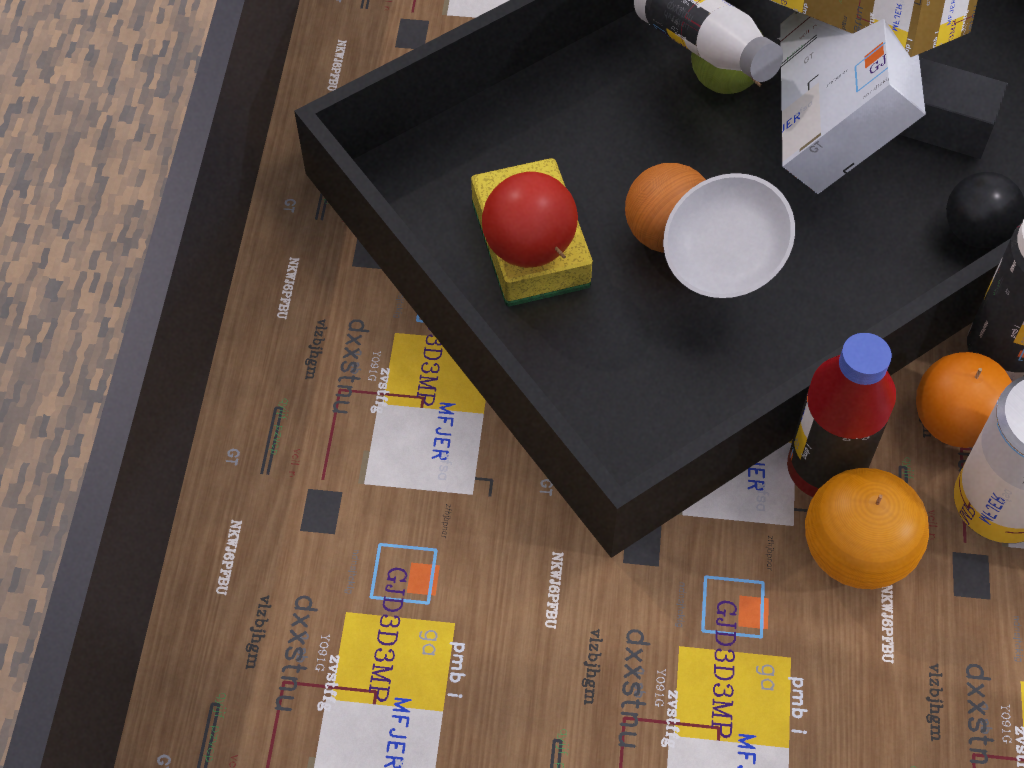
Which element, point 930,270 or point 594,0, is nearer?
point 930,270

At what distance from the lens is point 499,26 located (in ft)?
4.027

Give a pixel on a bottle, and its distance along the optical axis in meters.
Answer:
(715, 34), 1.171 meters

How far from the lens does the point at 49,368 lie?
6.070 feet

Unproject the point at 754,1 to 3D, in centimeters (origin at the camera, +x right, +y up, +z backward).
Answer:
(20.3, 32.1, -132.6)

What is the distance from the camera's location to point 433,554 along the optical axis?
107.1 cm

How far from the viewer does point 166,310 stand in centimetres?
101.9

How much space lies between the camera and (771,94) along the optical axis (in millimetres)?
1274

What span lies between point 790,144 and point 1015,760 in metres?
0.461

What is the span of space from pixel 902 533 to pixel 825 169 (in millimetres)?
296

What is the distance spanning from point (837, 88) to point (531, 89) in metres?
0.255

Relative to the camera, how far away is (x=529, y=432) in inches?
42.60

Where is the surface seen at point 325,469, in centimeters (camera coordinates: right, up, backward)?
(-13.0, -6.0, -110.4)

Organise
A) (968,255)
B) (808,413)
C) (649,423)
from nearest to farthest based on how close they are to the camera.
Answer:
(808,413)
(649,423)
(968,255)

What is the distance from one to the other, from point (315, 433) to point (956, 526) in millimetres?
449

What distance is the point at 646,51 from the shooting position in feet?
4.258

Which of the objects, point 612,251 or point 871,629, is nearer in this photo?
point 871,629

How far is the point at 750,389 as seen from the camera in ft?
3.718
